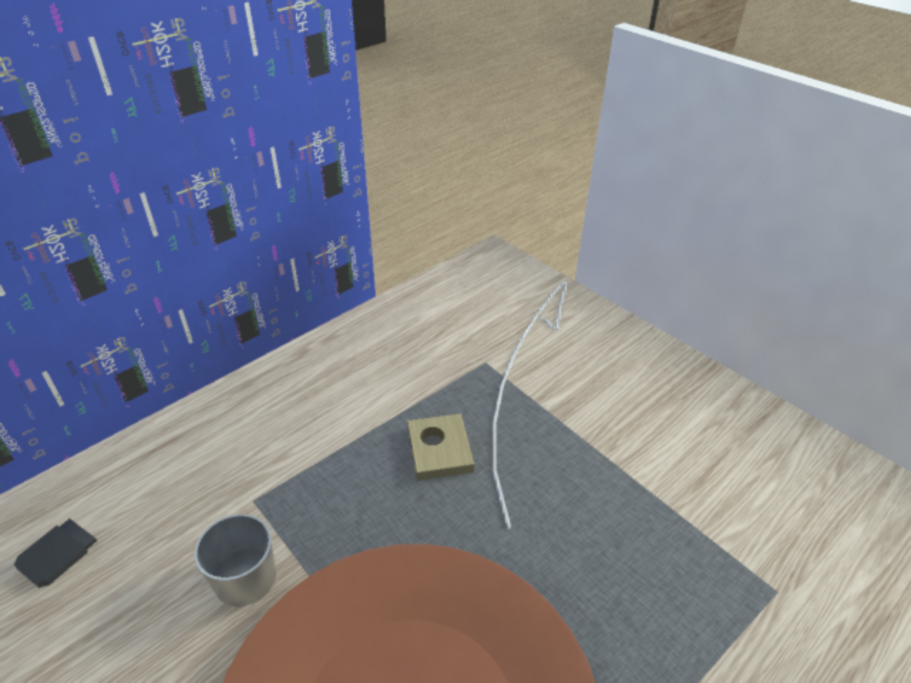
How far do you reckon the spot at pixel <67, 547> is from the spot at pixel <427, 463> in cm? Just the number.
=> 29.3
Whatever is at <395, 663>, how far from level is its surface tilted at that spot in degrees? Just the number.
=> 0
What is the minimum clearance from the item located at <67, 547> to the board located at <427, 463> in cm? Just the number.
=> 26.2
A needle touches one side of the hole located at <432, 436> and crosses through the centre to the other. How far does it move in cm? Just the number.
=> 2.3
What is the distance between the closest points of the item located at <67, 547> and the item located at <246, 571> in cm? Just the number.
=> 10.4
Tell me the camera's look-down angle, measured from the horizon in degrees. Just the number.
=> 42
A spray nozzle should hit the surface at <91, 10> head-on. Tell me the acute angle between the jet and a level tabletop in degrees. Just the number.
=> 0
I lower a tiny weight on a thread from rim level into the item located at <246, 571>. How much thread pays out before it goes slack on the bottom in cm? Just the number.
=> 4.1
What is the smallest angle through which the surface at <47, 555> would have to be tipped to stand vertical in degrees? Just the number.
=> 90
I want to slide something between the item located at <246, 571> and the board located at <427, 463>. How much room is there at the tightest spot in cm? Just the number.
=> 13.4
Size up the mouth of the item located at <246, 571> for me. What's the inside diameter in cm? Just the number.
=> 5.1
